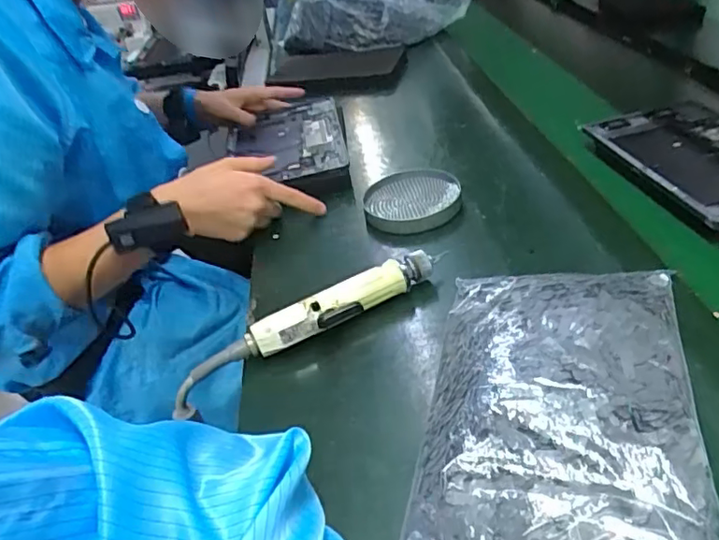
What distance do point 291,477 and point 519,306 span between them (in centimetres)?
24.9

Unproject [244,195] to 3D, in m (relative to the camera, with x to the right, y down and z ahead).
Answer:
(-0.122, -0.081, 0.622)

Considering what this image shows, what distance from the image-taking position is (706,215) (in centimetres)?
50.9

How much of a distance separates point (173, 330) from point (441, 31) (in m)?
0.867

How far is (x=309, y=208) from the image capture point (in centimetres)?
67.6

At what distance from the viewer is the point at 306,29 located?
1.200m

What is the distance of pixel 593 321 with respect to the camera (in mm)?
410

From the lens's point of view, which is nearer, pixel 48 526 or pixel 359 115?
pixel 48 526

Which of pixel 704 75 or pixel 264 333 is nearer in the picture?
pixel 264 333

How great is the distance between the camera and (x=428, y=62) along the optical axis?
1.106 metres

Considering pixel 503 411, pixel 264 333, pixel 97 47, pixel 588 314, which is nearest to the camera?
pixel 503 411

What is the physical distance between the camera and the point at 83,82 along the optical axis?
1.947 ft

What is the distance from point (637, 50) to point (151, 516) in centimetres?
114.9

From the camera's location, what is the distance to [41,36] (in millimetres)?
553

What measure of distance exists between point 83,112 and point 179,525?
462 millimetres

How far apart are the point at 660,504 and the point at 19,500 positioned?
311 mm

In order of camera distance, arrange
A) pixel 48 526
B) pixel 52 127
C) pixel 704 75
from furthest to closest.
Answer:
pixel 704 75 → pixel 52 127 → pixel 48 526

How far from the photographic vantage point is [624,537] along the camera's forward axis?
0.964 feet

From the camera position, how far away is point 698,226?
520 mm

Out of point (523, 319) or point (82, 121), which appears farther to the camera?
point (82, 121)

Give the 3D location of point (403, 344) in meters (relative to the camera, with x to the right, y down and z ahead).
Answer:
(0.040, 0.065, 0.486)

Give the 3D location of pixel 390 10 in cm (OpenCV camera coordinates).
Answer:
(6.6, -52.8, 113.2)

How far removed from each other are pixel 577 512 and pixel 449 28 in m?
1.144
